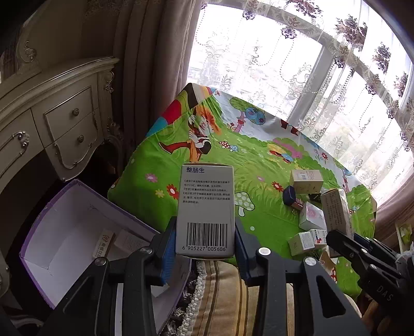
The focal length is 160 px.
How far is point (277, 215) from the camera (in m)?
0.348
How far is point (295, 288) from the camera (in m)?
0.059
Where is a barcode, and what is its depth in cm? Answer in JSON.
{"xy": [206, 235], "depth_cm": 9.8}
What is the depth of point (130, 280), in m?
0.054
